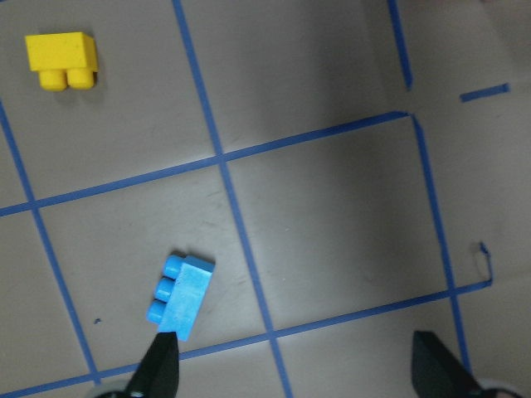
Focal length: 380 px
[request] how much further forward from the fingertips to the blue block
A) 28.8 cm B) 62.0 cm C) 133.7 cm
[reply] A
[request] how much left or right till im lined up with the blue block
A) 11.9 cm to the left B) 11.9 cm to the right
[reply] A
